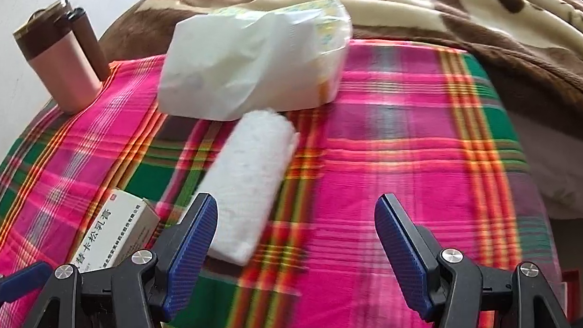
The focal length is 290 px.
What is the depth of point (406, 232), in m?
0.09
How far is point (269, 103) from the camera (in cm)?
19.8
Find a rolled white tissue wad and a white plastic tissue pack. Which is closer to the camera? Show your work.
Rolled white tissue wad: pixel (251, 179), depth ≈ 16.1 cm
White plastic tissue pack: pixel (253, 62), depth ≈ 19.9 cm
Compare the depths: 16.1 < 19.9
Answer: rolled white tissue wad
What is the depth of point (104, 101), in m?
0.28
